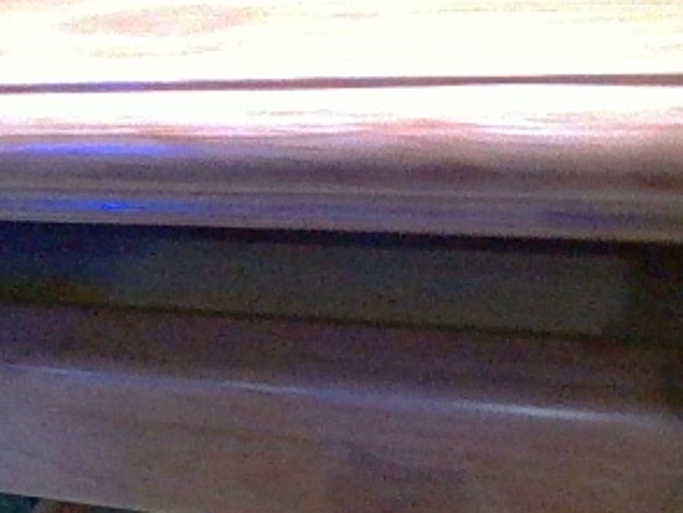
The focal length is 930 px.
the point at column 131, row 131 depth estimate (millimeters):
161
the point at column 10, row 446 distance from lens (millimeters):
219
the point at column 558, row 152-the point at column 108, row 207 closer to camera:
point at column 558, row 152
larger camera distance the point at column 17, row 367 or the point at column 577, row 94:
point at column 17, row 367
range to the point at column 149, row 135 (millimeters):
159
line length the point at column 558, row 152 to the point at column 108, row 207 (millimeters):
78
